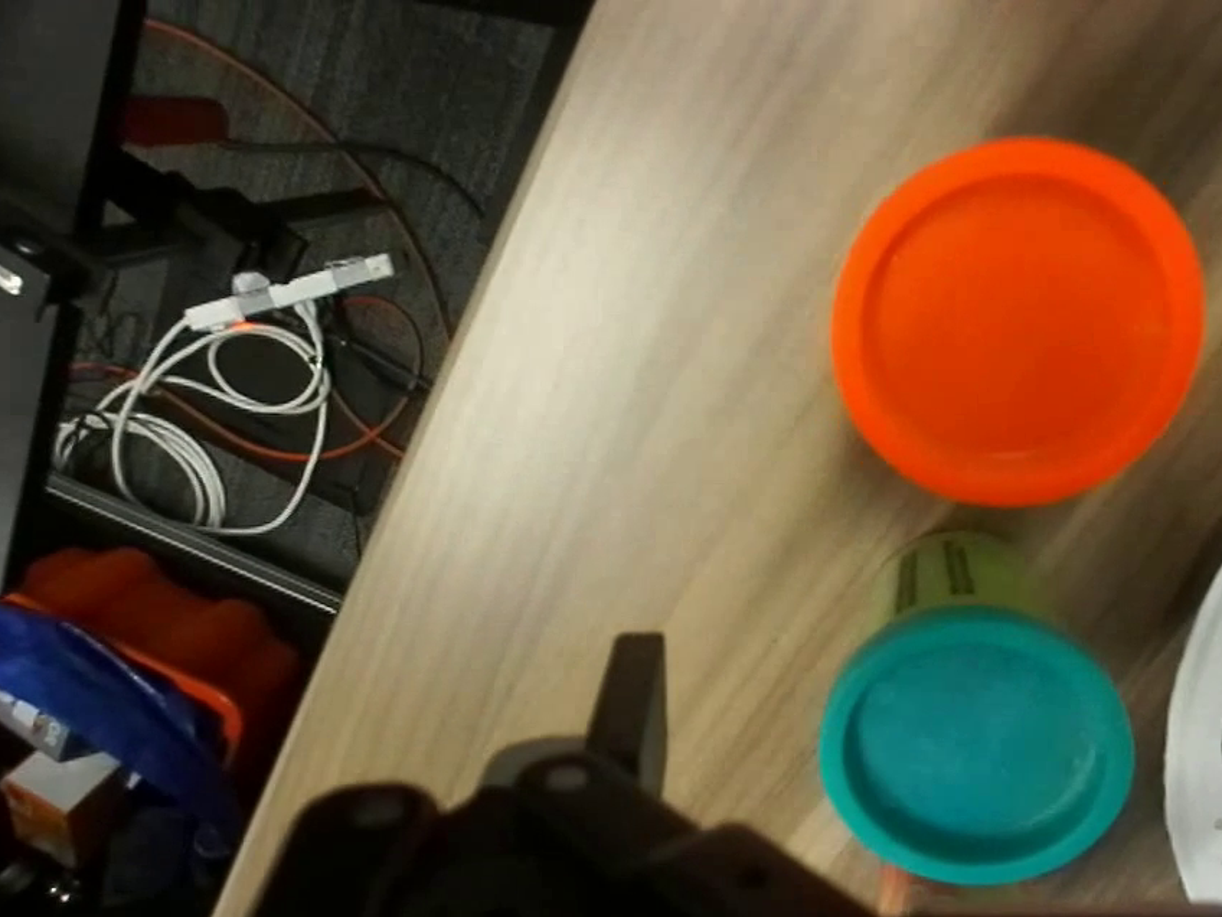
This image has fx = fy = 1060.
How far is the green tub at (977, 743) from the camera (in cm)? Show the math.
Real size ≈ 4.9 cm
Edges: (840, 811), (1073, 643)
Apparent size = √((1073 - 840)² + (811 - 643)²) = 287 px
Depth = focal length · real size / apparent size = 1060 · 4.9 / 287 = 18.1 cm
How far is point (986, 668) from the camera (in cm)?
17.0
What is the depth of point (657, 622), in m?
0.234
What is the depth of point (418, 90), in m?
1.224
